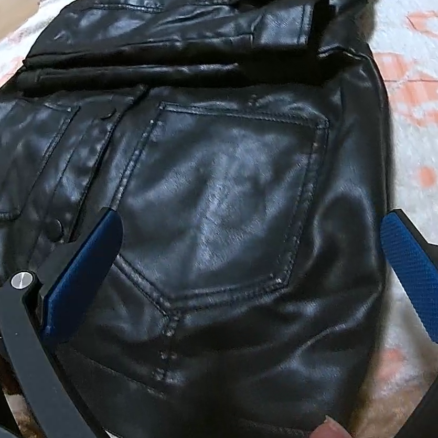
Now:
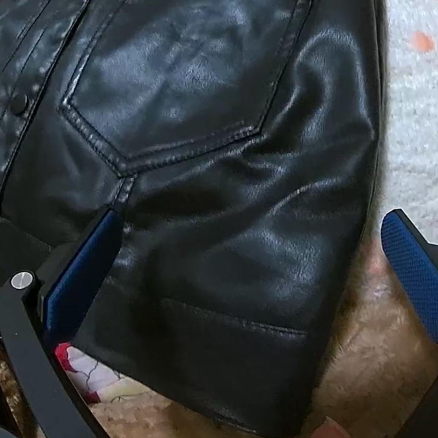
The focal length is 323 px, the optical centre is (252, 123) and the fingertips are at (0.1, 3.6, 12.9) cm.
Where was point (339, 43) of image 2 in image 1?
[353, 198]
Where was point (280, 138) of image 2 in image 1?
[304, 289]
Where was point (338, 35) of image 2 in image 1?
[352, 188]
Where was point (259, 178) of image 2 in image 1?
[288, 321]
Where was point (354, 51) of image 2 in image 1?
[366, 206]
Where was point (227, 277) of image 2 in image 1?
[264, 397]
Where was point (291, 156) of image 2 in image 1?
[314, 304]
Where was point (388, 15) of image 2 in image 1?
[395, 153]
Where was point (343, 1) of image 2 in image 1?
[356, 151]
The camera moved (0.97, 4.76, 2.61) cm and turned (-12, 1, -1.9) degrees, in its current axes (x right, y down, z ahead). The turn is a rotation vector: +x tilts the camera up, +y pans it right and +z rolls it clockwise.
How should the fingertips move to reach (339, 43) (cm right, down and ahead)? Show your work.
Same point in image 1: (353, 198)
Lens distortion: too large to triangulate
Estimated depth: about 15.6 cm
Right of the camera: about 4.4 cm
Down from the camera: about -4.0 cm
Offset = (right, down, depth) - fingertips = (4.4, -4.0, 15.6) - (0.1, 3.6, 12.9) = (4.3, -7.6, 2.7) cm
If I closed now, would that point be between the fingertips? no
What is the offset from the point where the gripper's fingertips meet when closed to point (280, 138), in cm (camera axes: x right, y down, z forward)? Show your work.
Same point in image 1: (304, 289)
Lens distortion: too large to triangulate
Estimated depth: about 14.1 cm
Right of the camera = (x - centre x) * depth / focal length = (280 - 252) * 14.1 / 323 = 1.2 cm
Down from the camera = (y - centre y) * depth / focal length = (138 - 123) * 14.1 / 323 = 0.7 cm
Offset = (right, down, depth) - fingertips = (1.2, 0.7, 14.1) - (0.1, 3.6, 12.9) = (1.1, -2.9, 1.2) cm
If I closed now, would that point be between the fingertips? no
